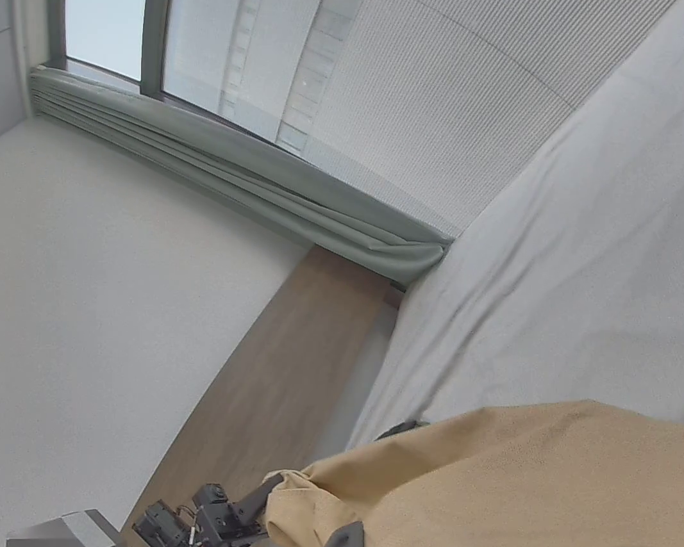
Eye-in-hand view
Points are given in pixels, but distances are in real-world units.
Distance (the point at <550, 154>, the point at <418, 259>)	63 centimetres
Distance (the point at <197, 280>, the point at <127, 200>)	58 centimetres
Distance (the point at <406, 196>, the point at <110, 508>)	153 centimetres
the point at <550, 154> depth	84 centimetres
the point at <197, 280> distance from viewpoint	128 centimetres
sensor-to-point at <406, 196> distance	140 centimetres
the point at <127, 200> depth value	142 centimetres
